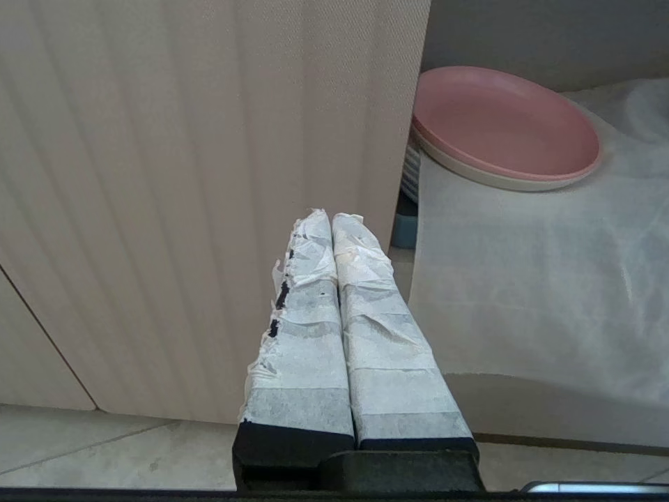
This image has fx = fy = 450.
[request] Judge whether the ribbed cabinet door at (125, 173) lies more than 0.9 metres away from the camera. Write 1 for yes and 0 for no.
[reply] 0
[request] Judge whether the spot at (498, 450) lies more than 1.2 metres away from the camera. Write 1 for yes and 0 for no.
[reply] 0
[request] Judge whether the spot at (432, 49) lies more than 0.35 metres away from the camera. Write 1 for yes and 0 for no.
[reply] 1
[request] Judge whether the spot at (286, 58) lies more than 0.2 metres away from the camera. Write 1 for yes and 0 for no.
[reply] 1
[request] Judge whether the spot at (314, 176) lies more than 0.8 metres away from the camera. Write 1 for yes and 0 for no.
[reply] 0
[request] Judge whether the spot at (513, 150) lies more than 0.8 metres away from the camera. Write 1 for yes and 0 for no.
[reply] 0
